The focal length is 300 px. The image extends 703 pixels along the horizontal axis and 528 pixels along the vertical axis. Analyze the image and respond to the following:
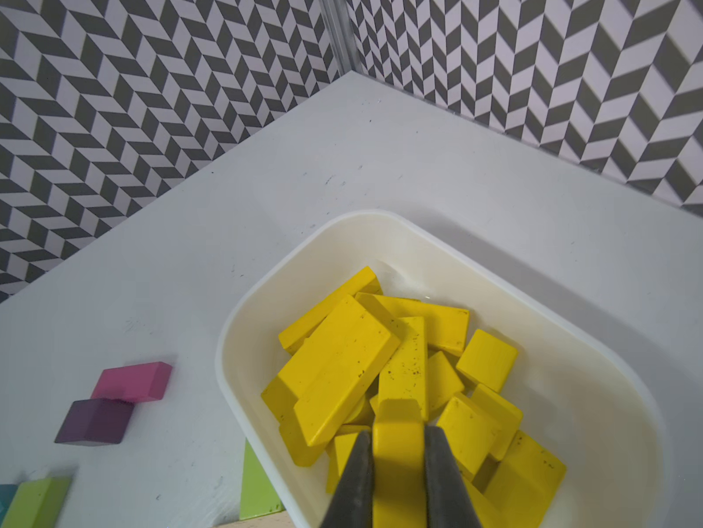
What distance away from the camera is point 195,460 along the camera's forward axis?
0.787 ft

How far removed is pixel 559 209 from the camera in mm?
279

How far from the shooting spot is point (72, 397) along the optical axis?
0.312m

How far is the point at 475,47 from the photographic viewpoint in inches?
12.88

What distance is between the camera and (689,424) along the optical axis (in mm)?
165

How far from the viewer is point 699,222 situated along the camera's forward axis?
235 millimetres

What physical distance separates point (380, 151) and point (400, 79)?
5.69 inches

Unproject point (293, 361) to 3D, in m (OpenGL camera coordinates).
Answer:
(-0.040, -0.066, -0.215)

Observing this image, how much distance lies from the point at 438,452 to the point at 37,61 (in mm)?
563

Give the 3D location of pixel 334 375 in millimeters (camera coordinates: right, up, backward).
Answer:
(-10, -67, -188)

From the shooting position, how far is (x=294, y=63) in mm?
533

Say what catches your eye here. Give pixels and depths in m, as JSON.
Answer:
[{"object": "yellow blocks", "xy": [341, 361], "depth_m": 0.191}, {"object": "bin", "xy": [230, 347], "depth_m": 0.224}, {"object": "held block", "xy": [398, 471], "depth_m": 0.070}]

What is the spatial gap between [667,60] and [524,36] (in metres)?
0.119

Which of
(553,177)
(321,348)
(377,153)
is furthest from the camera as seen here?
(377,153)

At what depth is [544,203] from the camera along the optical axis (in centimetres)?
28.7

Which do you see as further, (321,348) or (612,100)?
(612,100)

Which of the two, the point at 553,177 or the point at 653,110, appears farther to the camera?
the point at 553,177

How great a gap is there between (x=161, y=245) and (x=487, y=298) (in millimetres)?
392
